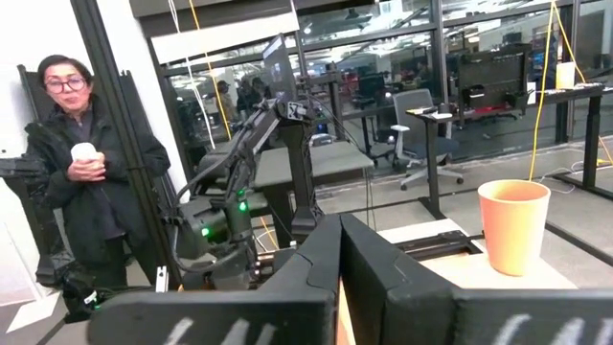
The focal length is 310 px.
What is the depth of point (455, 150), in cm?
344.9
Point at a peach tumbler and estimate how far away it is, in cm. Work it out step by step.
Location: (520, 220)
Opposite edges: (514, 180), (514, 275)
Span in the image = 275 - 180 = 95 px
Real span ≈ 14.1 cm
Depth = focal length * real span / span in the image = 310 * 14.1 / 95 = 46.0 cm
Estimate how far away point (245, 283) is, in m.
0.489
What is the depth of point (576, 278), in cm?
180.7
